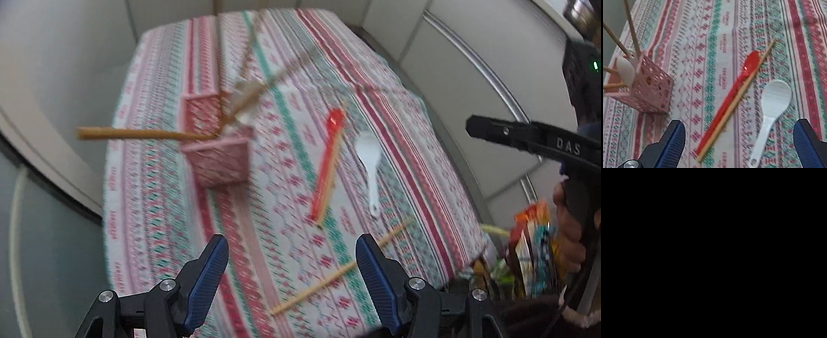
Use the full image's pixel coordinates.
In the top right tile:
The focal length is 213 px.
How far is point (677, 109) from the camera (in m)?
0.361
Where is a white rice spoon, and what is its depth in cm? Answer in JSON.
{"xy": [770, 113], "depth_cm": 30.9}
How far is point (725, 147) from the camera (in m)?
0.306
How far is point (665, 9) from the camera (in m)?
0.526
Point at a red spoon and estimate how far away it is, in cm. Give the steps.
Position in the image: (729, 100)
Edge pixels: (705, 144), (757, 51)
Span in pixels = sqrt((757 - 705)^2 + (144 - 51)^2) = 107 px
Actual span ≈ 17.5 cm
Distance from the camera = focal length * actual span / span in pixels = 213 * 17.5 / 107 = 34.8 cm
